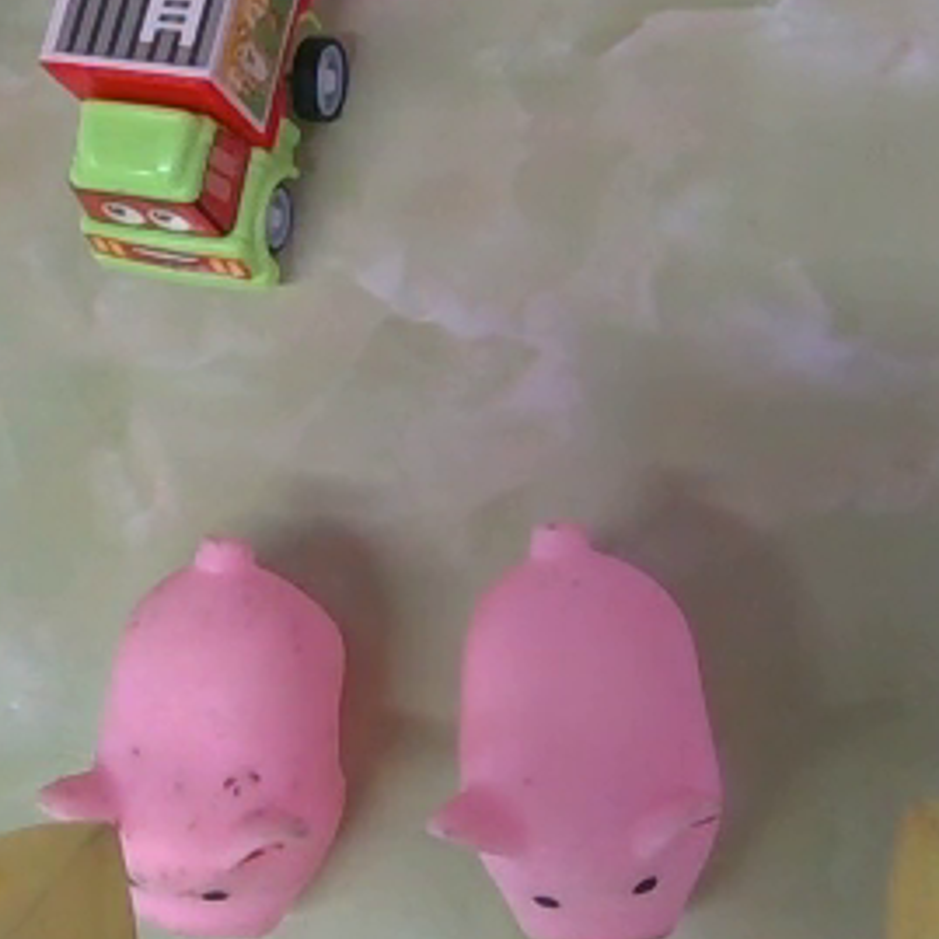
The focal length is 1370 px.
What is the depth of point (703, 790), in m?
0.156
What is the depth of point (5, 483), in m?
0.208
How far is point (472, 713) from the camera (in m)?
0.162
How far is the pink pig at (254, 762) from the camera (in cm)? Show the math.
Real span ≈ 3.3 cm
Endpoints: (110, 691), (341, 806)
Span in pixels = sqrt((341 - 110)^2 + (806 - 691)^2) = 258 px
Distance = focal length * real span / span in pixels = 1370 * 3.3 / 258 = 17.5 cm
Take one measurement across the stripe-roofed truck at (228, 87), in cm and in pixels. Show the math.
Real span ≈ 4.4 cm
Endpoints: (45, 42), (336, 115)
Span in pixels = sqrt((336 - 45)^2 + (115 - 42)^2) = 300 px
